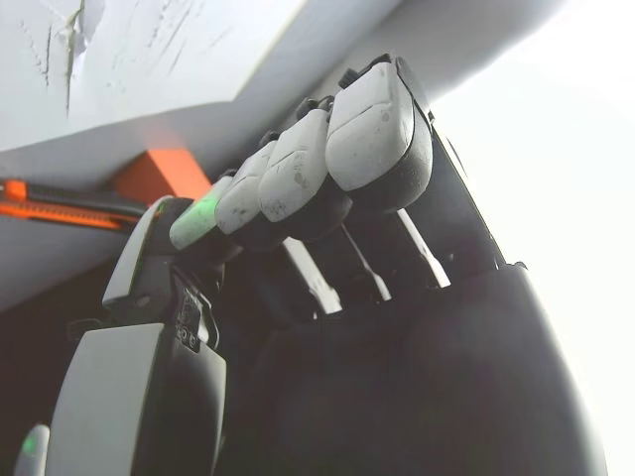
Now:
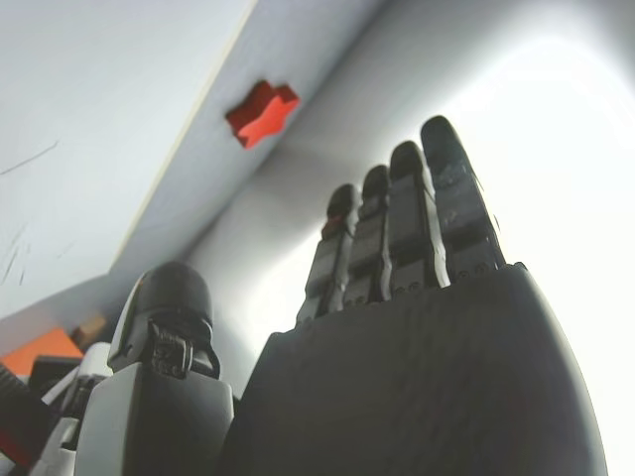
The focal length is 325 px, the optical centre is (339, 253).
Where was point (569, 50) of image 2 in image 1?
out of view
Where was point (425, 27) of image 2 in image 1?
out of view
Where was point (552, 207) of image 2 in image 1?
out of view
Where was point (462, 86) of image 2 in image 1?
out of view
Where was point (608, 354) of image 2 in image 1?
out of view
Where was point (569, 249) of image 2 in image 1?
out of view
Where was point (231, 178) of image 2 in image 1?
[364, 16]
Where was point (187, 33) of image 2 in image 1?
out of view
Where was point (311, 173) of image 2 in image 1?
[454, 22]
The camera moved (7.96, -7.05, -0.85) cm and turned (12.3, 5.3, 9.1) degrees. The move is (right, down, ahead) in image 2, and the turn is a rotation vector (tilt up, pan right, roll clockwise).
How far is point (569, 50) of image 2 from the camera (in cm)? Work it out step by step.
Same point in image 1: out of view, so can't triangulate
Depth by eye: about 24.1 cm
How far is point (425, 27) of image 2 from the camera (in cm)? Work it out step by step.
Same point in image 1: out of view, so can't triangulate
Depth by eye: about 26.3 cm
